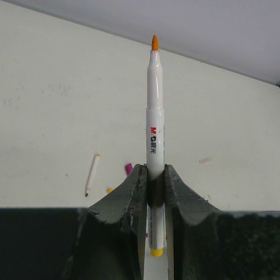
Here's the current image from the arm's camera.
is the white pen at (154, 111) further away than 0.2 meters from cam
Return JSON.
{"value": false}
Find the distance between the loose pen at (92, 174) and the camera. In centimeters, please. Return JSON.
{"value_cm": 44.7}
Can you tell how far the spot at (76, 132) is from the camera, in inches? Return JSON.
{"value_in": 18.9}
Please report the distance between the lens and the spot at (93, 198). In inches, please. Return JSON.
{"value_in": 17.0}
